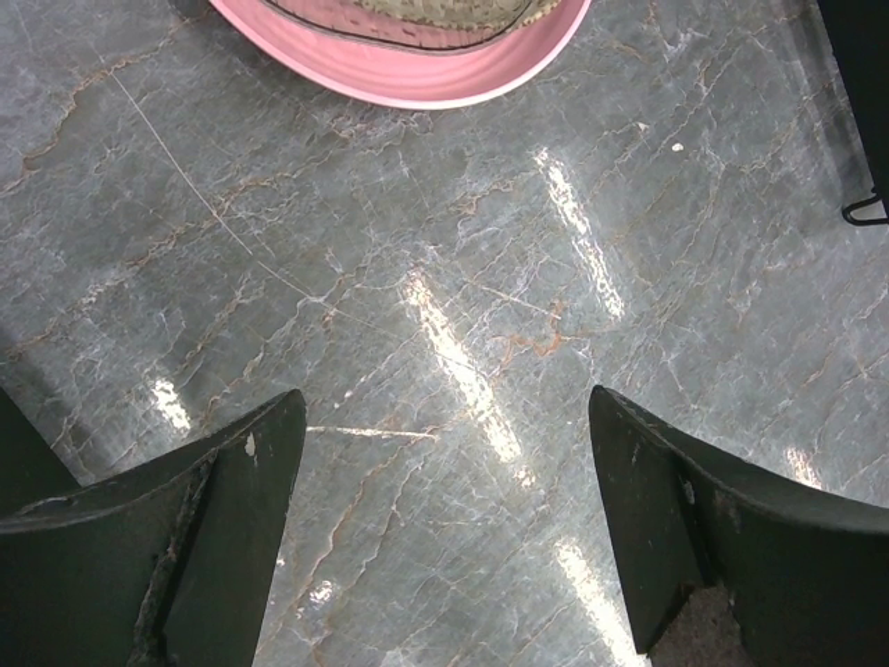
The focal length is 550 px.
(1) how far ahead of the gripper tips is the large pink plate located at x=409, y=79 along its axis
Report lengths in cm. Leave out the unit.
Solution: 14.4
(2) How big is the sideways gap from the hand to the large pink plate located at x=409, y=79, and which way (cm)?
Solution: left: 1.6
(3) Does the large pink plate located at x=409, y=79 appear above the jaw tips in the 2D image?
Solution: yes
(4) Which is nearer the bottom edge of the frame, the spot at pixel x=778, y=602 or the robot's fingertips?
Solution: the spot at pixel x=778, y=602
